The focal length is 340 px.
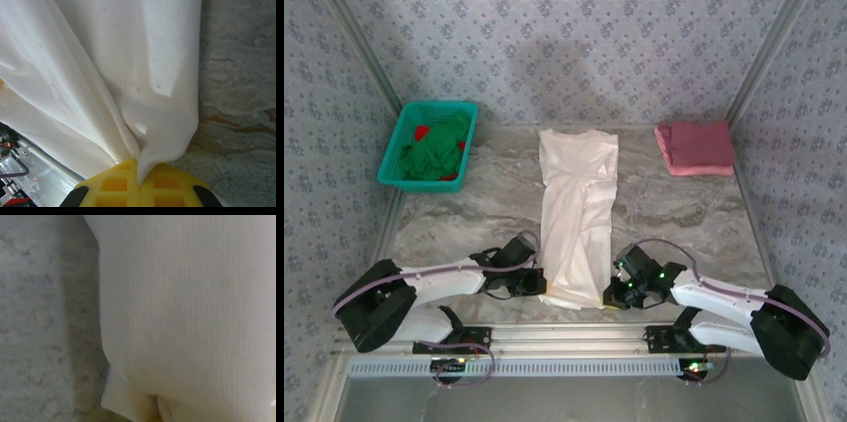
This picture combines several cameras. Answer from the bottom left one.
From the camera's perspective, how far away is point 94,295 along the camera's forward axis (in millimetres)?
73

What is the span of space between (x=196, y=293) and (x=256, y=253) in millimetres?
12

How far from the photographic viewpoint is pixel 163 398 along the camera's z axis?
71 mm

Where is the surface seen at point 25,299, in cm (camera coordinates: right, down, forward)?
(-2.1, -0.4, 6.6)

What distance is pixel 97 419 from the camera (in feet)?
0.27

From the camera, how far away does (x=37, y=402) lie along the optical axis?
75 mm

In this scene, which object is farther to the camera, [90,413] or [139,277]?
[90,413]

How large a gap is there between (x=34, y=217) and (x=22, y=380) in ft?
0.10

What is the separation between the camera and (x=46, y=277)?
67 mm

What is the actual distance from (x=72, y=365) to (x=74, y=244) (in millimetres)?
26

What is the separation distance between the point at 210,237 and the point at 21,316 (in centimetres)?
3.8

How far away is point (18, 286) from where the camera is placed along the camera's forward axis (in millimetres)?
65

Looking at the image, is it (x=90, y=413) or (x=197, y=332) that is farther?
(x=90, y=413)

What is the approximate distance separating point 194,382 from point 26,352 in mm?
33

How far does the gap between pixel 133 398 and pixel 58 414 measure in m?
0.02

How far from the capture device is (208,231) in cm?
5.5

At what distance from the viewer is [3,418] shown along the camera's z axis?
72mm

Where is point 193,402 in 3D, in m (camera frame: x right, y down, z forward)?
(0.010, 0.015, 0.062)

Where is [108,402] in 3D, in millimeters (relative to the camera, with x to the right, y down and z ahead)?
(-6, 19, 79)

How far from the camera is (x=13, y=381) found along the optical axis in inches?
2.78

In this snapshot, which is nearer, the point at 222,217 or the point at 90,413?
the point at 222,217
